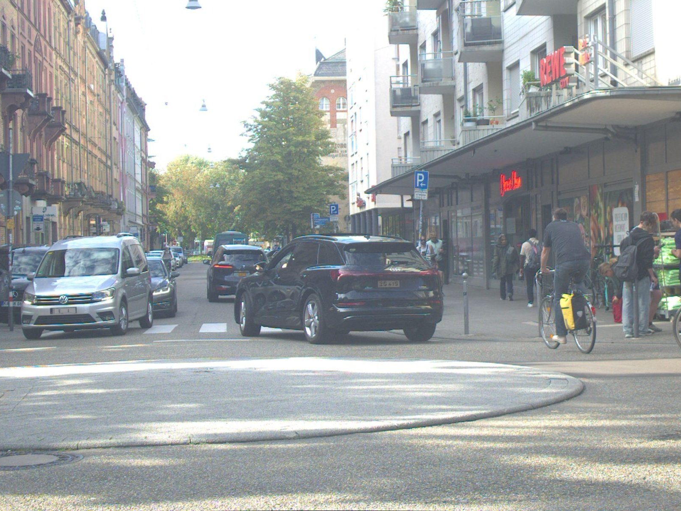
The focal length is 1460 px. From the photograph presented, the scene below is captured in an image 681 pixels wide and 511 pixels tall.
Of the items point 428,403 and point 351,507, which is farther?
point 428,403

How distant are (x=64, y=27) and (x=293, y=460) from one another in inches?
2706

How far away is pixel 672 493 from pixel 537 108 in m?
23.2

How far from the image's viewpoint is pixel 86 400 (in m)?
12.5

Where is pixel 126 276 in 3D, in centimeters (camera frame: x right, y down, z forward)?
(-377, 36, 2560)

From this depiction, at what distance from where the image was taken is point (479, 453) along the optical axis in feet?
31.7

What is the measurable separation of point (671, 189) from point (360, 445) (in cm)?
1696

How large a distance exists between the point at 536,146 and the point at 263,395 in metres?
21.1

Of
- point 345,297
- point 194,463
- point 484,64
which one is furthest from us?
point 484,64

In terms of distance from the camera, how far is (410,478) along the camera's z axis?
881 centimetres

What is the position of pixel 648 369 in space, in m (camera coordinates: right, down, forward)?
(3.19, 1.17, 15.12)

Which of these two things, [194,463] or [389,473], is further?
[194,463]

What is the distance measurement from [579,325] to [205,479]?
10323 mm

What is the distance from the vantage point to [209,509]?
796cm

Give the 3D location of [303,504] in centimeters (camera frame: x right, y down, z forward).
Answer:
(-21, 137, 806)

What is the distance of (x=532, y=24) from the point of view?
3550cm

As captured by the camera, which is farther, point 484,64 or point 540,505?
point 484,64

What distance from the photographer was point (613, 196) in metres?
29.9

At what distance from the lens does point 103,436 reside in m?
10.6

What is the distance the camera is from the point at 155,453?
9822 mm

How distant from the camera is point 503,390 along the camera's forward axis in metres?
13.1

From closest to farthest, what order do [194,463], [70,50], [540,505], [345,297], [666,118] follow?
[540,505]
[194,463]
[345,297]
[666,118]
[70,50]

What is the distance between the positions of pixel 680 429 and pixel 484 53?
28.3 meters
